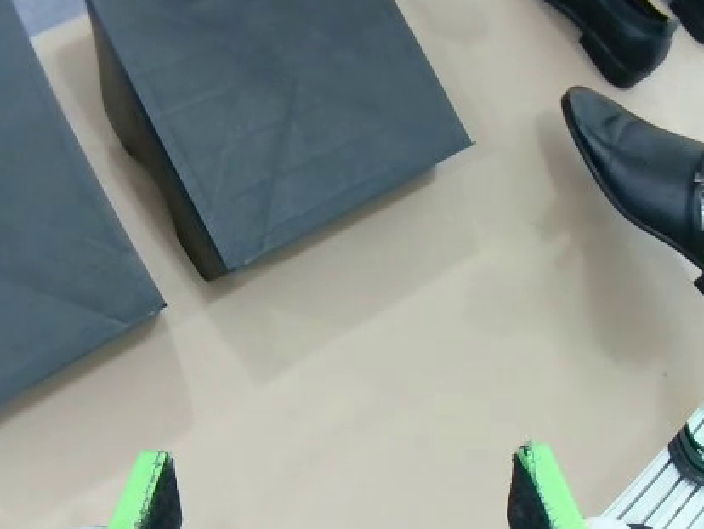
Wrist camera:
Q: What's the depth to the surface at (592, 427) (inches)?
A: 18.7in
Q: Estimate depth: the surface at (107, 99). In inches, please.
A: 17.1in
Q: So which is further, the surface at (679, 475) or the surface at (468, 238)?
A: The surface at (679, 475)
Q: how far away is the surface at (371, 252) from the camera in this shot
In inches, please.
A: 18.7in
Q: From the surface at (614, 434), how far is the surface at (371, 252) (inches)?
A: 10.2in
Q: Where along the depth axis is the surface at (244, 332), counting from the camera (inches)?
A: 16.9in
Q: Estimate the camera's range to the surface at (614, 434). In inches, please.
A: 18.9in
